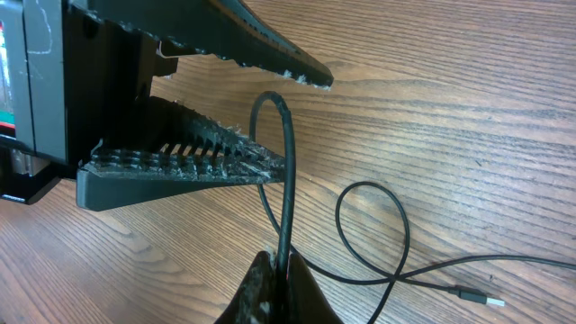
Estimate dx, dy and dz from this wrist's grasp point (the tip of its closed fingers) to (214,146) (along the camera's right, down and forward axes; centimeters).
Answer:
(-3.3, -4.2, 4.3)

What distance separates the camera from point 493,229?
0.230 meters

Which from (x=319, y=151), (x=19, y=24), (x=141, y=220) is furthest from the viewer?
(x=141, y=220)

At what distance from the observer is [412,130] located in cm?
26.3

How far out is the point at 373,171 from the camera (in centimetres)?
27.3

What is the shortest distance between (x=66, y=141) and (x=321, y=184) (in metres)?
0.231

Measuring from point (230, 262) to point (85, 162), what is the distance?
0.823 feet

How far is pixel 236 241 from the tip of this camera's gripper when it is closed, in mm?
242

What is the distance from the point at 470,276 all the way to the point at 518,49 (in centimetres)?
18.9

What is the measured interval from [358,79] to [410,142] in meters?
0.080

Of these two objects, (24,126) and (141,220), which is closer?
(24,126)

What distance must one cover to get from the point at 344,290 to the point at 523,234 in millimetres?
152

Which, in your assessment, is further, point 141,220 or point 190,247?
point 141,220

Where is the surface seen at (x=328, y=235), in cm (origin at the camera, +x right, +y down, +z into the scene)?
(4.2, 7.3, 28.3)

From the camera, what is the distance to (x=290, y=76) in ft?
0.331

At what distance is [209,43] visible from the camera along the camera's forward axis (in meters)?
0.082

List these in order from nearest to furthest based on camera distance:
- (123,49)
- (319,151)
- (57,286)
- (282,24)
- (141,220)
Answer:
(123,49) < (319,151) < (282,24) < (141,220) < (57,286)

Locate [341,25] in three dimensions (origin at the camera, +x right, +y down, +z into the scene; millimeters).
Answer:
(58, -140, 302)

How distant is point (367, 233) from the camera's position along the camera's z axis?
0.269m

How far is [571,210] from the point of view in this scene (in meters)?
0.213

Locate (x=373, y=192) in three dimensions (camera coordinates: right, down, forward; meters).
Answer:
(0.082, 0.029, 0.271)

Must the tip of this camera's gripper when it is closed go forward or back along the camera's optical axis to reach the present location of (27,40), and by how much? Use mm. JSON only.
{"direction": "back", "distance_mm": 23}

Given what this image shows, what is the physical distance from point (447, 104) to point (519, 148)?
64 mm

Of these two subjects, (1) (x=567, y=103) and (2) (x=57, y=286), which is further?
(2) (x=57, y=286)

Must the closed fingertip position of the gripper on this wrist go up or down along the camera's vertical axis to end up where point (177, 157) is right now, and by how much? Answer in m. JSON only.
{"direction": "up", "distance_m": 0.036}

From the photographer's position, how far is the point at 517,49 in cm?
23.7

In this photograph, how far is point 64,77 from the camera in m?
0.078
